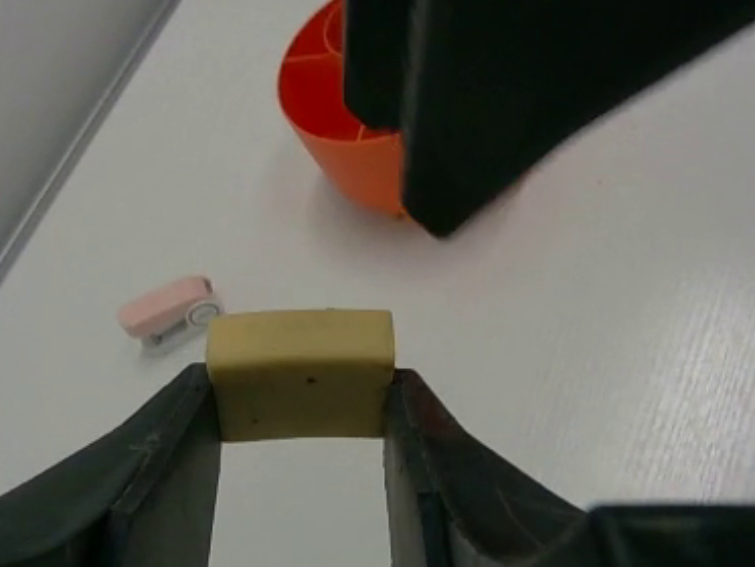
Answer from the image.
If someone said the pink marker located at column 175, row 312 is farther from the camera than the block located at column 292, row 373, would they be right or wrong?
right
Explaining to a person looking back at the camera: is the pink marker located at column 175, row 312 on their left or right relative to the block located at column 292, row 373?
right
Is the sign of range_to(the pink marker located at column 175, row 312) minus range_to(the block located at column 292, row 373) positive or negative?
positive
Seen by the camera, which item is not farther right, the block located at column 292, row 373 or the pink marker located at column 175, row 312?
the pink marker
